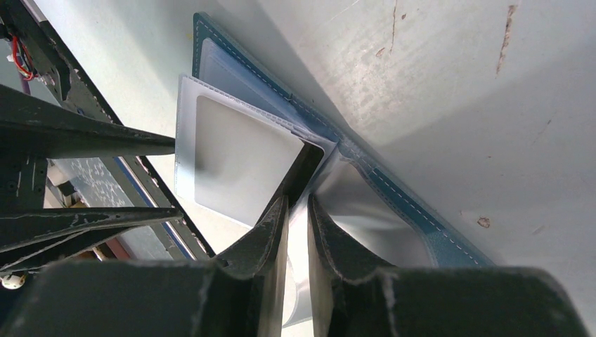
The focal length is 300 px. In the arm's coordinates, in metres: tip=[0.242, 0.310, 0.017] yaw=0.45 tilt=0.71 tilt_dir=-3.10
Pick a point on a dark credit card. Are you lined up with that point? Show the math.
Dark credit card: pixel (301, 175)
Where the gripper would land if it went straight down: (305, 196)
Error right in the image: about 0.006 m
Error up in the image: about 0.023 m
Image right, in the arm's axes = (cos(yaw), sin(yaw)) = (cos(0.45), sin(0.45)) = (0.900, 0.435)
Image up, in the arm's axes = (-sin(yaw), cos(yaw)) = (-0.435, 0.900)
Move = error right * image right + error up * image up = 0.006 * (0.900, 0.435) + 0.023 * (-0.435, 0.900) = (-0.005, 0.023) m
Goal = tip + move = (0.242, 0.310) + (-0.005, 0.023) = (0.237, 0.333) m
Distance to move = sqrt((-0.005)^2 + 0.023^2) = 0.024 m
Lined up (within 0.02 m)? 0.024 >= 0.02, so no
